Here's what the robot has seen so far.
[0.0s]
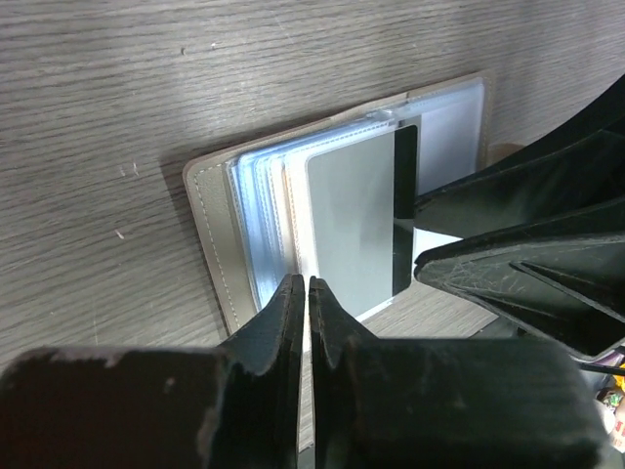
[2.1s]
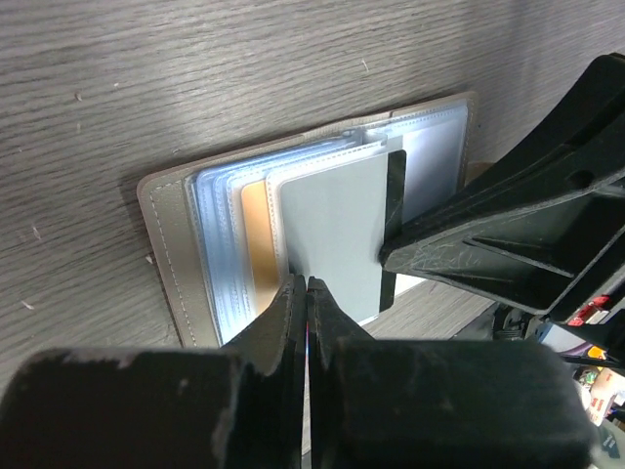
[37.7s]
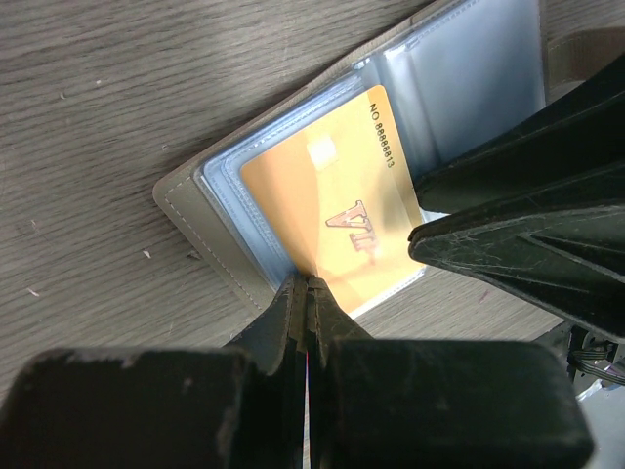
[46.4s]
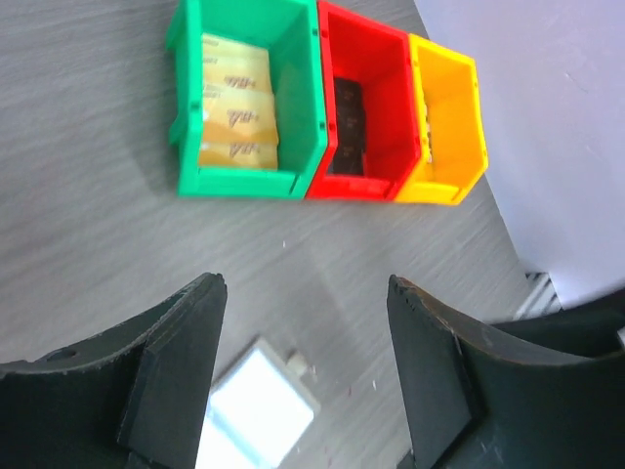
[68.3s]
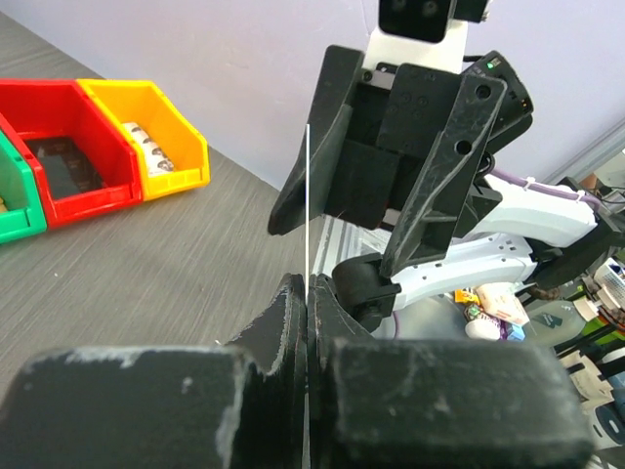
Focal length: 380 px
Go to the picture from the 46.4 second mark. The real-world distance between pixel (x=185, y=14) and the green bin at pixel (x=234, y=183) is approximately 5 inches.
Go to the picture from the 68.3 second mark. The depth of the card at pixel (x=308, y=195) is 8 inches.
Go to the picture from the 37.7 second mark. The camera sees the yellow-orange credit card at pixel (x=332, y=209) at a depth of 5 inches.
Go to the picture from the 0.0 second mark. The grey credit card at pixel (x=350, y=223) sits 6 inches from the camera.
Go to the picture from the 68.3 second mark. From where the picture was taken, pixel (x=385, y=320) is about 27 inches away.
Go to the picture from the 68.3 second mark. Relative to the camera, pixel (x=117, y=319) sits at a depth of 16 inches.
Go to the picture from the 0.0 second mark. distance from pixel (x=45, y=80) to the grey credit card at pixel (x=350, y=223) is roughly 4 inches
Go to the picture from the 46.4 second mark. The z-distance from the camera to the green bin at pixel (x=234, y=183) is 13 inches.
